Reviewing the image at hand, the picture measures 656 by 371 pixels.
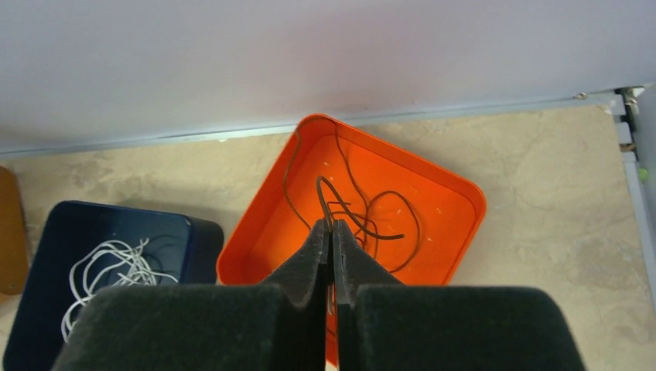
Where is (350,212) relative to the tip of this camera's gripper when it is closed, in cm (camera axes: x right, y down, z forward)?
(1.8, 0.6, 19.3)

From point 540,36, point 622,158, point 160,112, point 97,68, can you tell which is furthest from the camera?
point 160,112

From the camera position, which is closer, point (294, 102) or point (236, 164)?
point (294, 102)

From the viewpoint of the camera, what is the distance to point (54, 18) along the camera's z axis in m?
0.220

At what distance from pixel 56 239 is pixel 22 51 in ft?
0.684

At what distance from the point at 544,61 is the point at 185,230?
1.288 feet

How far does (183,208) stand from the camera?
1.291 ft

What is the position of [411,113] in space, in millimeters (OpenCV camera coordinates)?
(82, -83, 357)

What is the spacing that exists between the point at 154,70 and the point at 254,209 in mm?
148

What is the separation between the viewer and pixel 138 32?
234mm

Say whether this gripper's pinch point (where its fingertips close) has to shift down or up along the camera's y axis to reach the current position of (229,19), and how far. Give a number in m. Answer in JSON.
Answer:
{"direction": "up", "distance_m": 0.130}

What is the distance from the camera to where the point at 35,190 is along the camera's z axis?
45.1 centimetres

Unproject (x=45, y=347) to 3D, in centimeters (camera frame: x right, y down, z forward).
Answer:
(-31.8, 17.2, 36.5)

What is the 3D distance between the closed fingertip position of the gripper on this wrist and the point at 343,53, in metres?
0.169

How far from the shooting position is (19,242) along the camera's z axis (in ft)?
1.377

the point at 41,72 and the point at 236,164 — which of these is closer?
the point at 41,72

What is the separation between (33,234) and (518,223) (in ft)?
1.900

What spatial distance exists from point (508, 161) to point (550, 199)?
1.98 inches

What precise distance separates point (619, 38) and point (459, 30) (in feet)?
0.414

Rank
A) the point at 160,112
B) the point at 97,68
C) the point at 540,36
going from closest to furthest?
the point at 540,36 < the point at 97,68 < the point at 160,112

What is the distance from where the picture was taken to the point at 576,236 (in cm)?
29.7

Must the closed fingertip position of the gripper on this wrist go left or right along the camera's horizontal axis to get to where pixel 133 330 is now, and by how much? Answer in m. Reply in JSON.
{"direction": "left", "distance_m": 0.018}

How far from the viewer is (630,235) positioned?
11.36 inches

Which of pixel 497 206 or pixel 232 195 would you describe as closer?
pixel 497 206

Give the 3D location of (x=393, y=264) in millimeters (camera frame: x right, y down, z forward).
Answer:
(57, 71, 324)

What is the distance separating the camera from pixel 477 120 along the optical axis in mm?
340

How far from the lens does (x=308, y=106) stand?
1.151 ft
